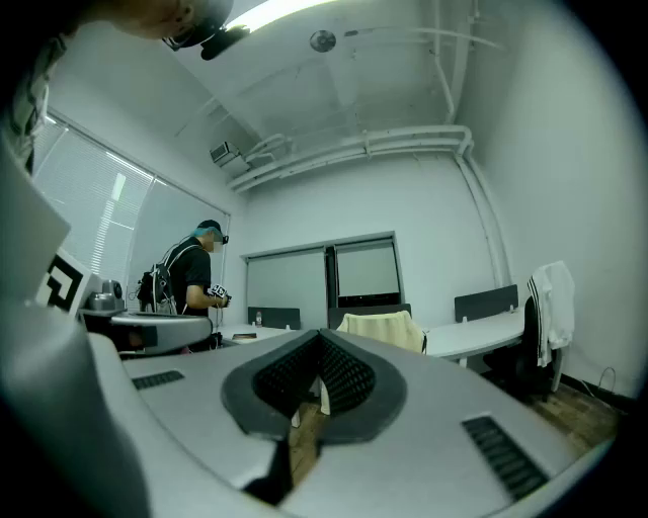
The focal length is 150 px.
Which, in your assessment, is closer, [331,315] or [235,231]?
[331,315]

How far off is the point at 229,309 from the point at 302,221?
1.546 metres

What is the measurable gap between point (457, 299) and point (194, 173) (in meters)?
3.247

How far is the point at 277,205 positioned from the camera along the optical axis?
2.143 meters

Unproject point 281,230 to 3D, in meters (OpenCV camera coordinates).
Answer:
(-0.549, -0.327, 2.007)

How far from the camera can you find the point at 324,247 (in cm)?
189.5

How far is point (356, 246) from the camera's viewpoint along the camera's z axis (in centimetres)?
180.5

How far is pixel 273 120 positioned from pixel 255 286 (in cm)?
244.0

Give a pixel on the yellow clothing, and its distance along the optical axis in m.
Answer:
(383, 329), 0.582 m

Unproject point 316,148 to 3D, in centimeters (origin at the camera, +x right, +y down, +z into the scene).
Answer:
(-7.5, -125.1, 159.0)

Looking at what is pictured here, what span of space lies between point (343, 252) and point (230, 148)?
2133 millimetres

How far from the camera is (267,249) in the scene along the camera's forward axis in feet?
6.594

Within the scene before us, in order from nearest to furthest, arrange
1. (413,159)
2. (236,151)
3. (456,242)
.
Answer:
(456,242) < (413,159) < (236,151)

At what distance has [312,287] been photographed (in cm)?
181.5

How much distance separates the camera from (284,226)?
2.012 meters

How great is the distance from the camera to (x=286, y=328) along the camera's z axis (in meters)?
1.609

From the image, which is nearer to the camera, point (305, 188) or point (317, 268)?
point (317, 268)

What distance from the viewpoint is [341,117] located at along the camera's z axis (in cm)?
168.9
